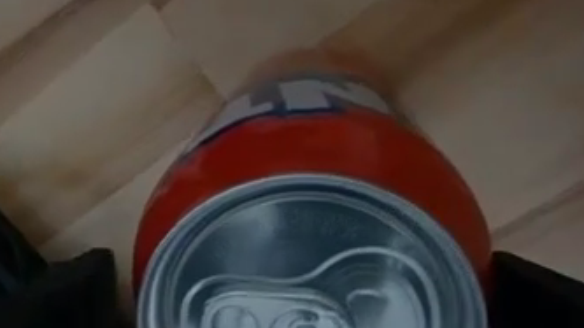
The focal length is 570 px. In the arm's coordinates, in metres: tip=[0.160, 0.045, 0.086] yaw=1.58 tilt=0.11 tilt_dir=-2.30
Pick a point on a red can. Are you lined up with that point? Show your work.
Red can: pixel (313, 272)
Going straight down, the gripper lands at: (303, 279)
Gap right in the picture: about 0.002 m
Gap up in the picture: about 0.009 m
Picture right, in the arm's axes = (cos(yaw), sin(yaw)) = (cos(1.58), sin(1.58)) = (-0.009, 1.000)
Picture up, in the arm's axes = (-sin(yaw), cos(yaw)) = (-1.000, -0.009)
Move = gap right * picture right + gap up * picture up = 0.002 * (-0.009, 1.000) + 0.009 * (-1.000, -0.009) = (-0.009, 0.002) m
New position = tip + move = (0.160, 0.045) + (-0.009, 0.002) = (0.151, 0.047) m
Distance to move = sqrt((-0.009)^2 + 0.002^2) = 0.009 m
Lined up (within 0.02 m)? 0.009 < 0.02, so yes
